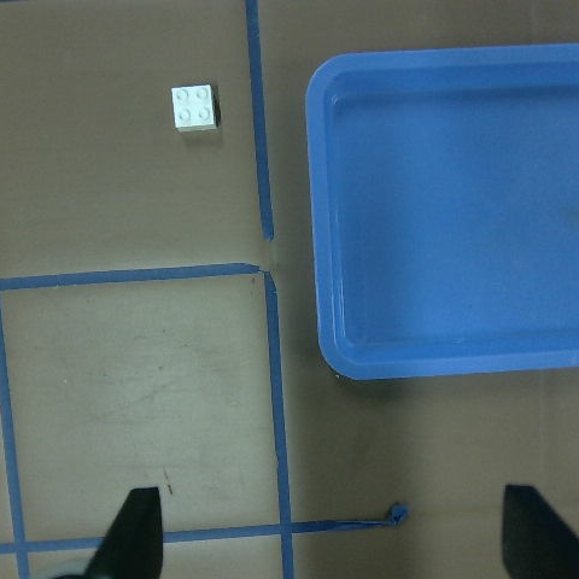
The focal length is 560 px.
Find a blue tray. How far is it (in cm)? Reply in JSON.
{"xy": [493, 204], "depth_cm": 48.8}
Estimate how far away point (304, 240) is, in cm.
49.2
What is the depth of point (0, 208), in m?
0.48
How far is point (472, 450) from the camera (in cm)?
51.0
